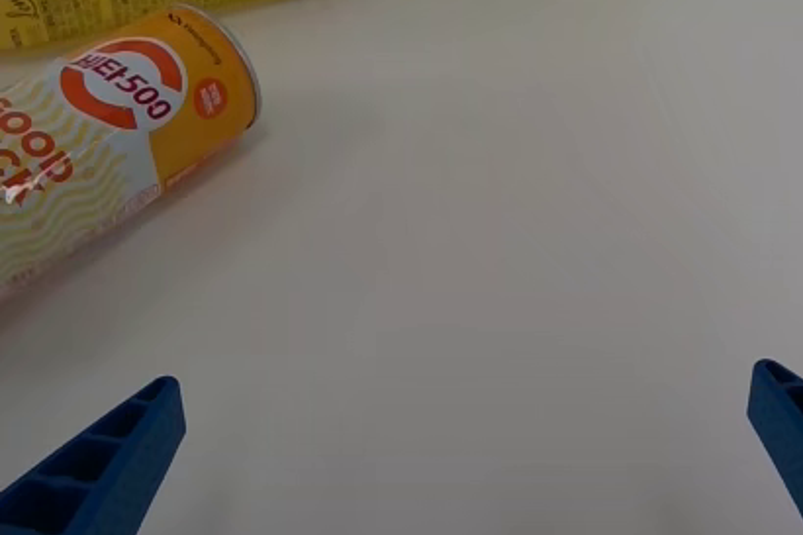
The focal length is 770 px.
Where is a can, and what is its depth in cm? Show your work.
Location: (89, 142)
Opposite edges: (53, 65), (142, 208)
Apparent size = √((142 − 53)² + (208 − 65)²) = 168 px
Actual size ≈ 5.1 cm
Depth = focal length × actual size ÷ apparent size = 770 × 5.1 ÷ 168 = 23.4 cm
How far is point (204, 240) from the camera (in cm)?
25.5
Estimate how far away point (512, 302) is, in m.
0.24
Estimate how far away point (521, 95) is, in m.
0.33
